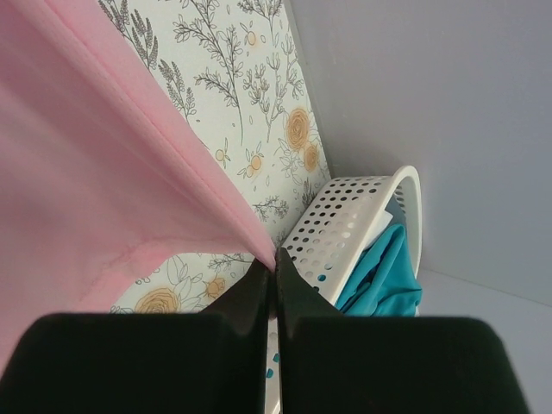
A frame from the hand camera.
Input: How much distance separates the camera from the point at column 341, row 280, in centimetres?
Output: 25.5 centimetres
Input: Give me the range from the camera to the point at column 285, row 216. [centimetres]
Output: 33.6 centimetres
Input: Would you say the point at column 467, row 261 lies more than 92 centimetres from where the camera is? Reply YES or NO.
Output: NO
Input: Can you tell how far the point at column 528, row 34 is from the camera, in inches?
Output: 9.0 inches
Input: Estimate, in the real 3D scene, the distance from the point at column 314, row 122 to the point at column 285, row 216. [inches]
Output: 3.9 inches
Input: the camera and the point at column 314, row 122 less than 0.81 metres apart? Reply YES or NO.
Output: YES
